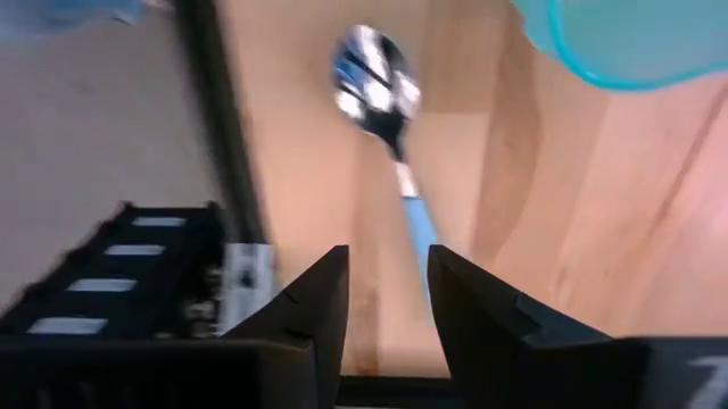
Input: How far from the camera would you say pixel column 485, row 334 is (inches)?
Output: 2.8 inches from the camera.
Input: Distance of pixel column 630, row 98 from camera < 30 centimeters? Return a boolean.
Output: True
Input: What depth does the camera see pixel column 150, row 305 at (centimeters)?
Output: Around 28.5 centimeters.
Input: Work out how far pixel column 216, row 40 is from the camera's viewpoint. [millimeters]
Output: The camera is 136 millimeters from pixel column 216, row 40.
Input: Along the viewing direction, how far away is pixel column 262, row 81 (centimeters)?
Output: Depth: 14.3 centimeters.
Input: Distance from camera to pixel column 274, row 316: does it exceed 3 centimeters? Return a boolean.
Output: True
